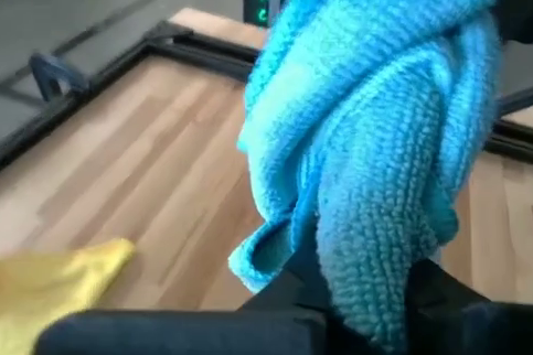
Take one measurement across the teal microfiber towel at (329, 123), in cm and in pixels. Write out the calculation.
Actual size ≈ 6.7 cm
Edge pixels: (245, 95), (468, 170)
Apparent size = √((468 - 245)² + (170 - 95)²) = 235 px
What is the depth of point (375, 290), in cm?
7.0
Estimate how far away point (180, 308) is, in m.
0.33
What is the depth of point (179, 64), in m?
0.58
